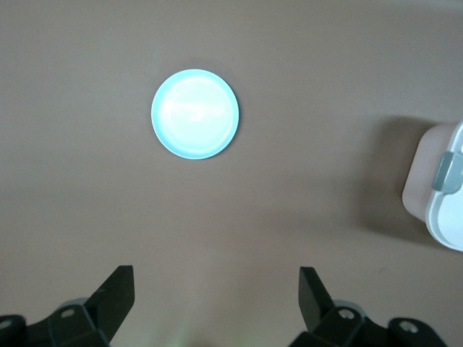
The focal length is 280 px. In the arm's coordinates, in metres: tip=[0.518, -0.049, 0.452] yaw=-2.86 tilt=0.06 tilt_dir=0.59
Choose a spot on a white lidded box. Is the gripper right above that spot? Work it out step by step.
White lidded box: pixel (443, 191)
Where the gripper would land: (242, 182)
Gap right in the picture ≈ 0.324 m
Gap up in the picture ≈ 0.001 m
Picture right, in the arm's axes = (cos(yaw), sin(yaw)) = (cos(-2.86), sin(-2.86)) = (-0.961, -0.278)
Picture up, in the arm's axes = (-sin(yaw), cos(yaw)) = (0.278, -0.961)
Move = gap right * picture right + gap up * picture up = 0.324 * (-0.961, -0.278) + 0.001 * (0.278, -0.961) = (-0.311, -0.091) m
Goal = tip + move = (0.518, -0.049) + (-0.311, -0.091) = (0.207, -0.140) m
Length of the move = sqrt((-0.311)^2 + (-0.091)^2) = 0.324 m
Lined up (within 0.02 m)? 0.324 >= 0.02, so no
